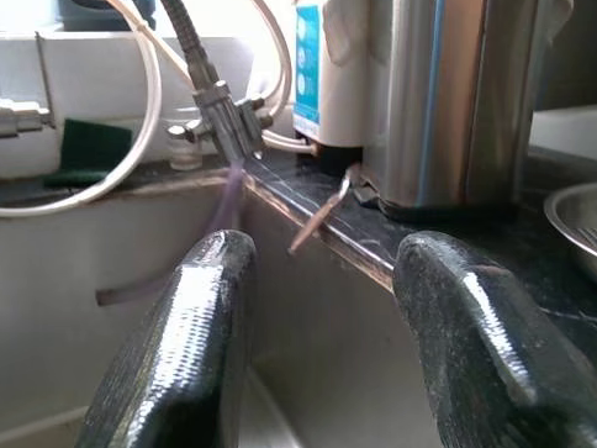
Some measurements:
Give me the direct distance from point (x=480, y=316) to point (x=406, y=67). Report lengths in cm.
Around 29.2 centimetres, point to point.
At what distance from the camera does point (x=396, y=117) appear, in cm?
Maybe 34.4 centimetres.
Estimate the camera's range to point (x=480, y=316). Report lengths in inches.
2.6 inches.
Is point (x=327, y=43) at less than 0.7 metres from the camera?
yes
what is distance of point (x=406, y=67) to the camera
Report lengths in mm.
Its depth is about 329 millimetres.
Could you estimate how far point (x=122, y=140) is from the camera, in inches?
18.4 inches.
